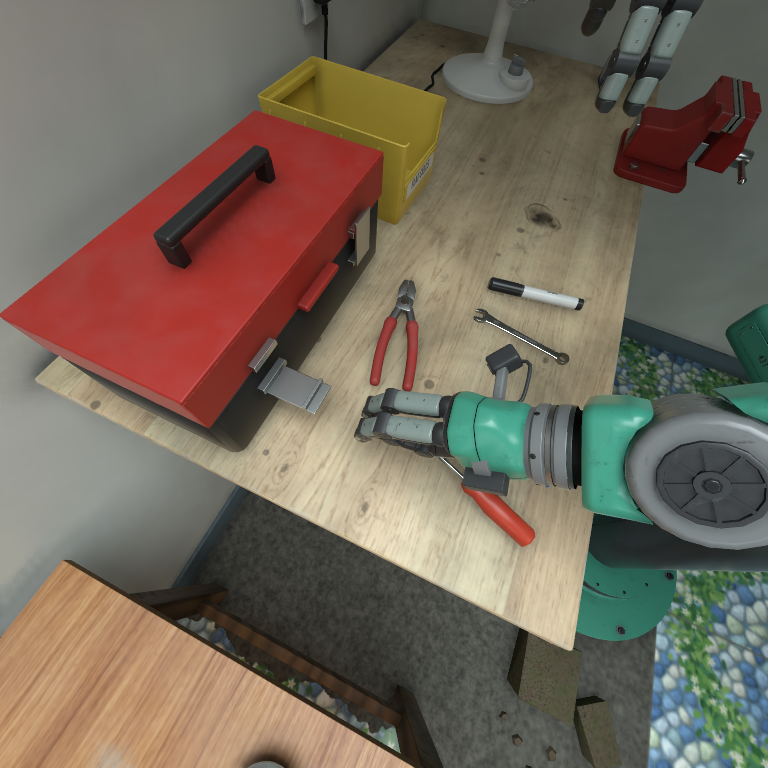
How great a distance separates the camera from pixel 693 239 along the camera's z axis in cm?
116.5

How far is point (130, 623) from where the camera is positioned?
19.58 inches

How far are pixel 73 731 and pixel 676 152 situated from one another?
1285mm

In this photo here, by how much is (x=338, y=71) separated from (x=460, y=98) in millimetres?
350

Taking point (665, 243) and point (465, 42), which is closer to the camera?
point (465, 42)

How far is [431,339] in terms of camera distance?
47.2 centimetres

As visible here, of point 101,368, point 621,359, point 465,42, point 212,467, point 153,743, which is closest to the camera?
point 101,368

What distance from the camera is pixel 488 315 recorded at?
491 millimetres

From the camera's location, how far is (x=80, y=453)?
1.742ft

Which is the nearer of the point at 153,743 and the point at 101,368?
the point at 101,368

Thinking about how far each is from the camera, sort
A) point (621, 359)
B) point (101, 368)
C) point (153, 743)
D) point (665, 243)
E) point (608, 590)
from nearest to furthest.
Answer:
point (101, 368)
point (153, 743)
point (608, 590)
point (665, 243)
point (621, 359)

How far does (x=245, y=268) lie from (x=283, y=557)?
1031 millimetres

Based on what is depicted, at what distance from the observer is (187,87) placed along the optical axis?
0.461 m

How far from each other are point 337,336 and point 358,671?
1007 mm

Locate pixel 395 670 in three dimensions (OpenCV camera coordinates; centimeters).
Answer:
(3.2, 80.6, 98.3)

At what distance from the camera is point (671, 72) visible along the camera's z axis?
886mm

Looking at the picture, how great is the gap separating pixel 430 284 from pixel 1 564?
2.363ft

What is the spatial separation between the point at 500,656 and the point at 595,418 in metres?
1.132

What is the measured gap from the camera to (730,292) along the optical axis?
1251mm

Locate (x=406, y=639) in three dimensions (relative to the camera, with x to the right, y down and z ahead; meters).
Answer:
(0.065, 0.744, 1.017)

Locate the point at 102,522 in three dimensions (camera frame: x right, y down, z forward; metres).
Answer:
(-0.508, 0.250, 0.630)

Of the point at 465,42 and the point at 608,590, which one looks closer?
the point at 465,42

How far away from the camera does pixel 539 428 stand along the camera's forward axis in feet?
0.770
